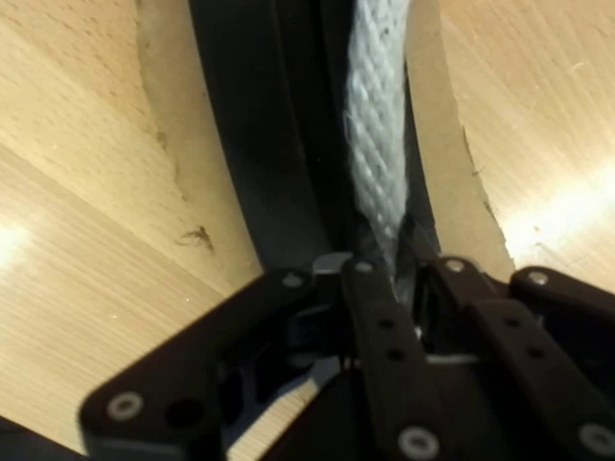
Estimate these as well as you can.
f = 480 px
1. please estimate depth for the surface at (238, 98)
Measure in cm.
14.2
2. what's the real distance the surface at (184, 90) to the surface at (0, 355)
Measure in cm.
18.3
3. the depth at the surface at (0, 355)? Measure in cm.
24.1
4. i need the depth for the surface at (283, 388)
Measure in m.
0.118
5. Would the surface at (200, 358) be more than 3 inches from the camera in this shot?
yes
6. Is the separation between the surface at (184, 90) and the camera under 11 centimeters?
no
